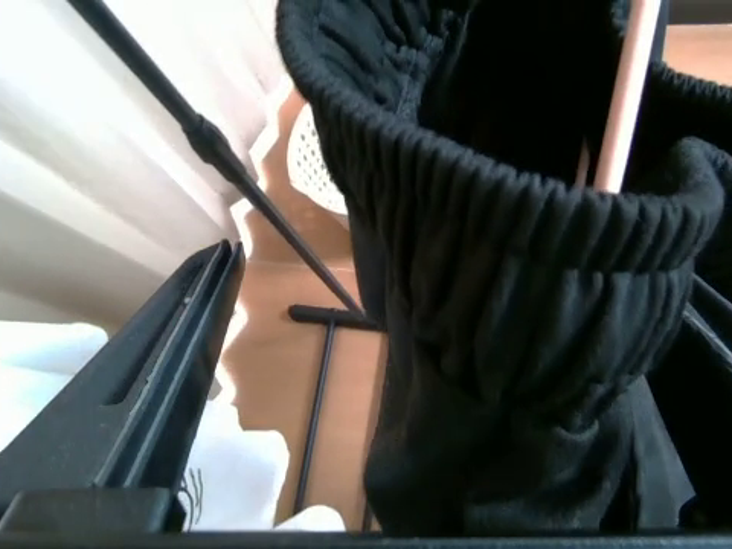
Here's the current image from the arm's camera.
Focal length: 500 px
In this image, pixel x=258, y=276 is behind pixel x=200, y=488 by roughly 66 centimetres.
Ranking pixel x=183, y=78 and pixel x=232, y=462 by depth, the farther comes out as pixel x=183, y=78.
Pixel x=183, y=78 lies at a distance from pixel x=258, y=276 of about 51 centimetres.
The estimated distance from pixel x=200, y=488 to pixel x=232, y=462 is 9 centimetres.
